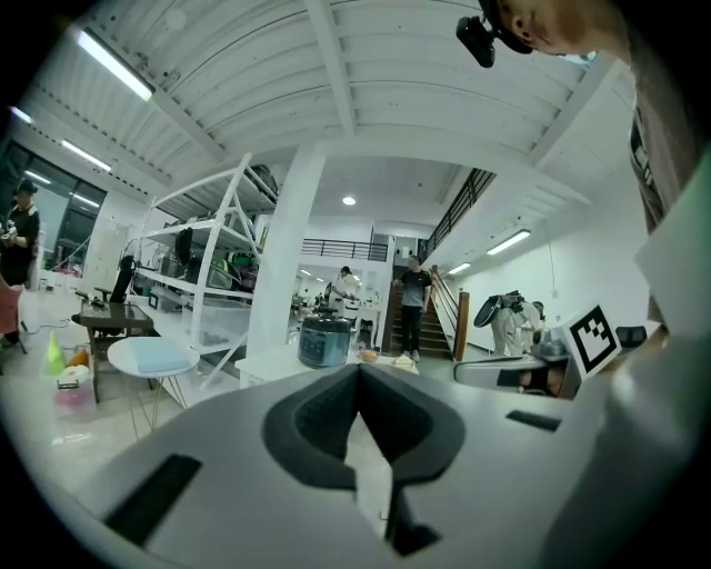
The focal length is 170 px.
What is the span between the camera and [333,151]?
153.0 cm

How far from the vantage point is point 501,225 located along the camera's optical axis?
8.236 ft

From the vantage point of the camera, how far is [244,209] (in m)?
1.500

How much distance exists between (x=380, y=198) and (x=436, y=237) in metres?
3.049

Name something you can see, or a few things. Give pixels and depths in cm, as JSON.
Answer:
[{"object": "pressure cooker", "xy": [324, 341], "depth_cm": 69.5}]

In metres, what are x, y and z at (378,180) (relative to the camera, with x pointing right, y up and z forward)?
(0.839, 3.905, 5.737)

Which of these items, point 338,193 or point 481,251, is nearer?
point 481,251

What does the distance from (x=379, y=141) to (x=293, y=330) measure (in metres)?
2.095

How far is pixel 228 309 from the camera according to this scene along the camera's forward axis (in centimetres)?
111.4

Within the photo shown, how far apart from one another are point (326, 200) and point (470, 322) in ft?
24.446

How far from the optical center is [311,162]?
1380mm

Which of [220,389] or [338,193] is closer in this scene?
[220,389]

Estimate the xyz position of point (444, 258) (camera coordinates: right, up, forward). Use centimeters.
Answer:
(284.7, 79.1, 495.5)

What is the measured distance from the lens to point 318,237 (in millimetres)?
7722

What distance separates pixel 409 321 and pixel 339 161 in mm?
5558

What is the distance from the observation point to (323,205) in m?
7.374

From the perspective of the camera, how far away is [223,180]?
3.279ft

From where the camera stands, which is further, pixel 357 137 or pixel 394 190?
pixel 394 190
